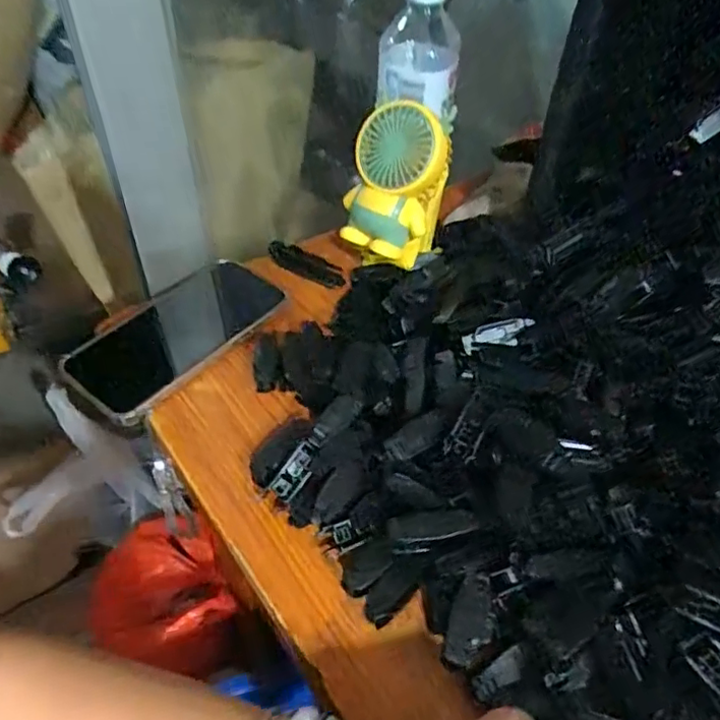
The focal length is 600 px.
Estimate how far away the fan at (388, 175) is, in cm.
46.1
